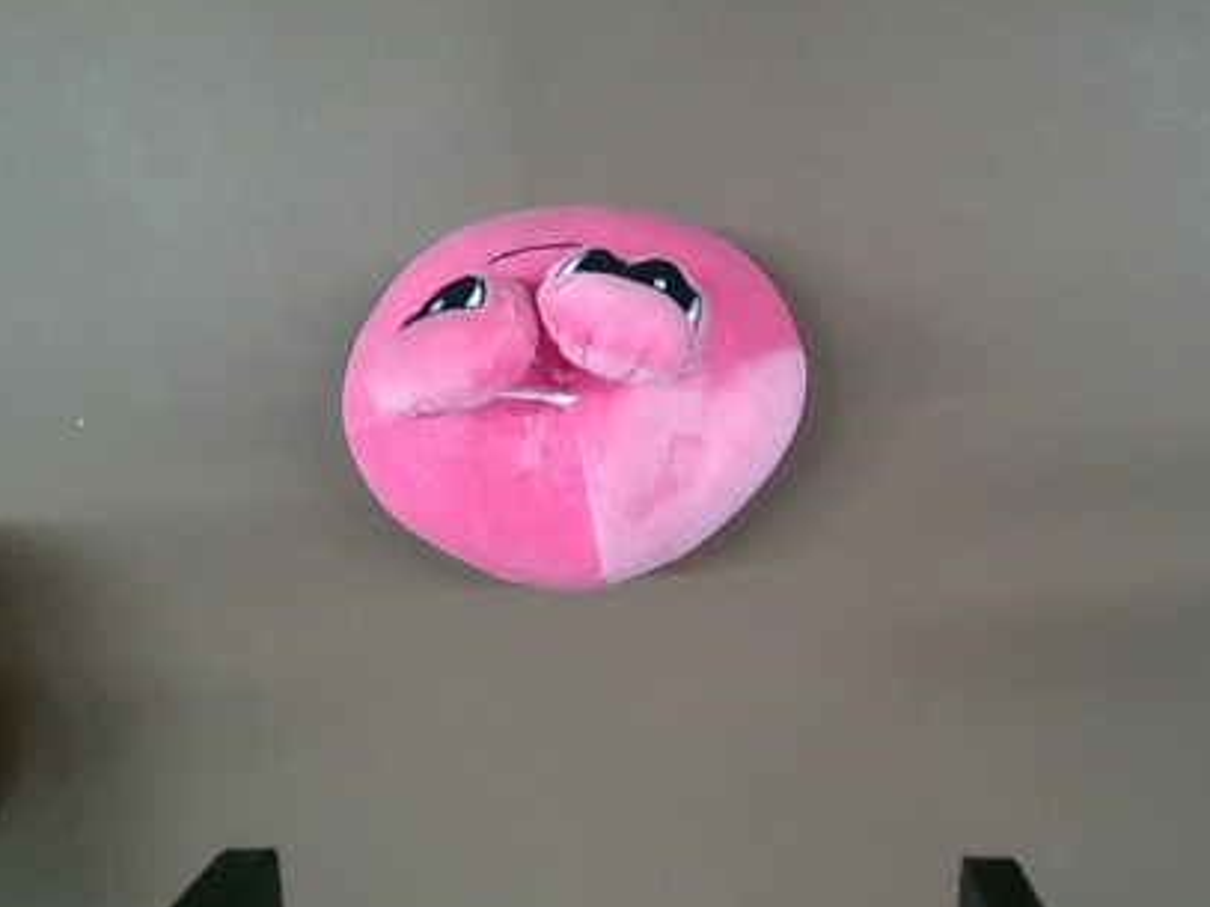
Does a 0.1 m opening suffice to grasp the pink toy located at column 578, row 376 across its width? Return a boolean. false
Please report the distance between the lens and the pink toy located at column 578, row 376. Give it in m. 0.402 m
